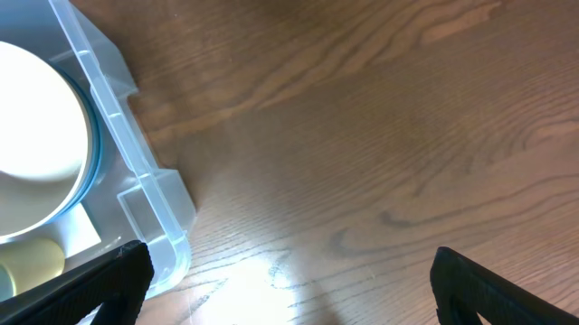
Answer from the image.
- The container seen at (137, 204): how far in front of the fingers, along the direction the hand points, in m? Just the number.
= 0.219
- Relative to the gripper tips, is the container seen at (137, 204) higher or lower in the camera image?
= higher
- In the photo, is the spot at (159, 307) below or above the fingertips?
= below
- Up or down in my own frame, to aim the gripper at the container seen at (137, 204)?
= down
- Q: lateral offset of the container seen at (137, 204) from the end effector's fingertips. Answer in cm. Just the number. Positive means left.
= 17.7
